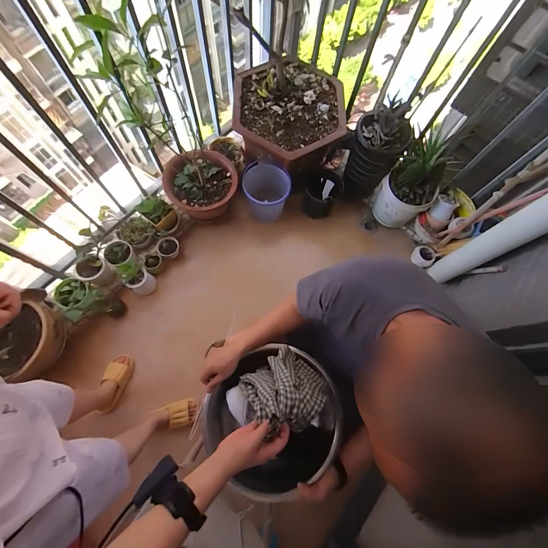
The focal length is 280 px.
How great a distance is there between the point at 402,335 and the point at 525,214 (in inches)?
31.55

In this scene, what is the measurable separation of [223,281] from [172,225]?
0.36 metres

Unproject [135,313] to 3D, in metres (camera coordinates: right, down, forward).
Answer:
(-0.622, 0.177, 1.252)

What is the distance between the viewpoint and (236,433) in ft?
1.64

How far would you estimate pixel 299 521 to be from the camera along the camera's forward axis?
1.03 meters

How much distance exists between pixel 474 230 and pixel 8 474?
4.805ft

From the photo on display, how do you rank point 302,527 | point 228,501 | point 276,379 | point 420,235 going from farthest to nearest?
1. point 420,235
2. point 302,527
3. point 228,501
4. point 276,379

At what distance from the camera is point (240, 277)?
140.4 cm

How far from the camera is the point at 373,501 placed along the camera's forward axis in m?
1.02

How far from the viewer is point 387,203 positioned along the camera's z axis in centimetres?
127.4

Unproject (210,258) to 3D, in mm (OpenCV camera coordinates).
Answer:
(-319, -76, 1386)

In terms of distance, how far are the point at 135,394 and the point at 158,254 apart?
23.26 inches

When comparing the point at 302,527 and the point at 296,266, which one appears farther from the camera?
the point at 296,266

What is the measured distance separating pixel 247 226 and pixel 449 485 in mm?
1232

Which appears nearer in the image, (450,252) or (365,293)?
(365,293)

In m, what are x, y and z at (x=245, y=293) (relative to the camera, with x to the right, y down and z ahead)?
(-0.144, 0.095, 1.390)

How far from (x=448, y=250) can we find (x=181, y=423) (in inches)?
52.66

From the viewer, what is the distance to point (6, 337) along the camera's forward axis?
37.98 inches

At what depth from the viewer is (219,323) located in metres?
1.33

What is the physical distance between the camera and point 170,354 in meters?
1.23

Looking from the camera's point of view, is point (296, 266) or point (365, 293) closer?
point (365, 293)

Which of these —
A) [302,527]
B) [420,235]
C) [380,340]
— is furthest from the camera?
[420,235]

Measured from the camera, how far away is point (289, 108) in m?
1.15
